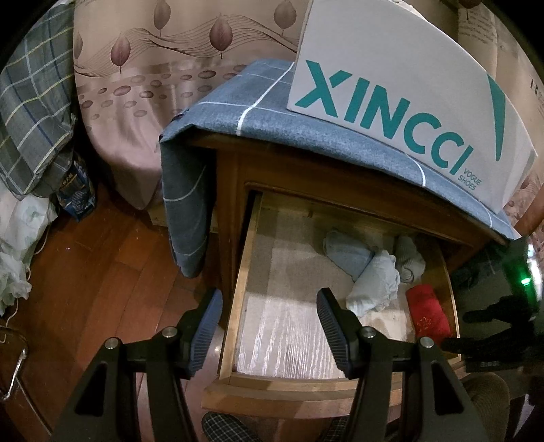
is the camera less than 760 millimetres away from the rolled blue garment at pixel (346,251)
yep
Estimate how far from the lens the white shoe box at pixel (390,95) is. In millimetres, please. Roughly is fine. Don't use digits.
one hundred four millimetres
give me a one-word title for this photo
drawer
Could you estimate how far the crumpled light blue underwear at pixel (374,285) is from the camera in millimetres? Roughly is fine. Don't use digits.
two hundred sixty-eight millimetres
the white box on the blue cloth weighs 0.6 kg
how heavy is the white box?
the white box weighs 0.6 kg.
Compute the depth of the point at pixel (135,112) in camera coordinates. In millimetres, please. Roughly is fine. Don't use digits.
three hundred eighty-six millimetres
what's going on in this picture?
a black gripper is in front of an open wooden drawer with a few bundled cloth items inside, under a surface with a blue cloth and a big white box on it.
